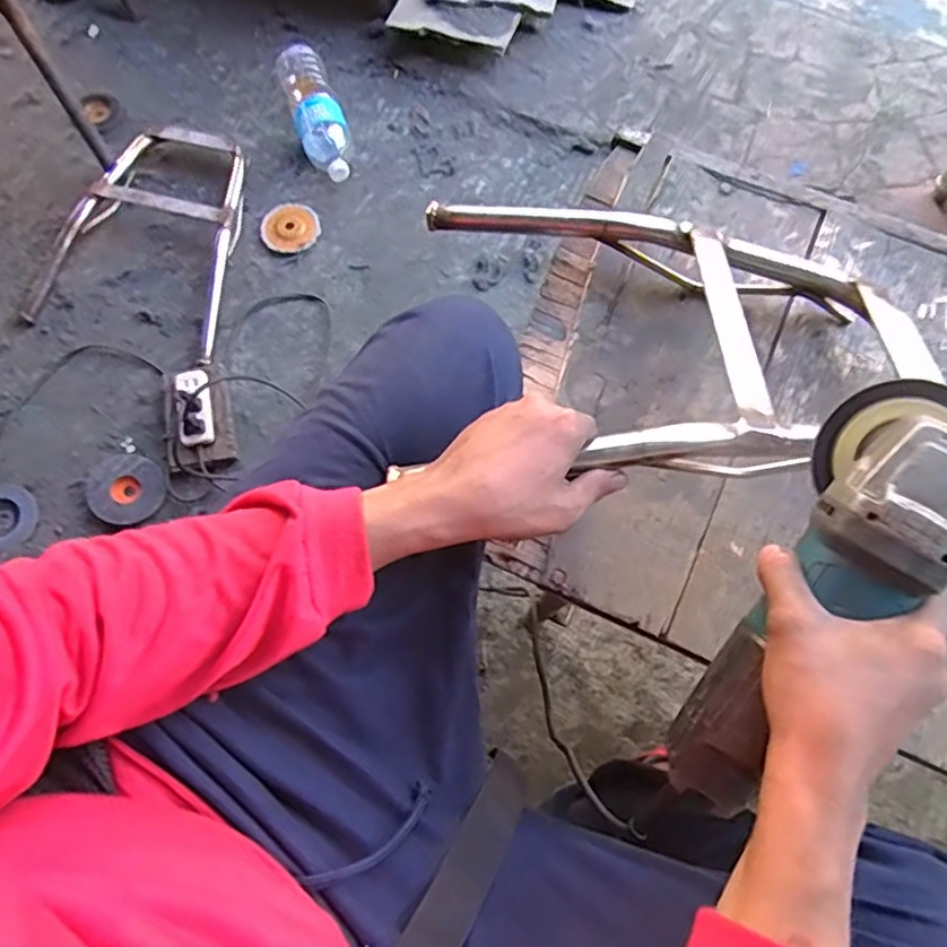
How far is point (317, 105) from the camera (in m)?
1.076
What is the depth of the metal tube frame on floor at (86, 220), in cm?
106.0
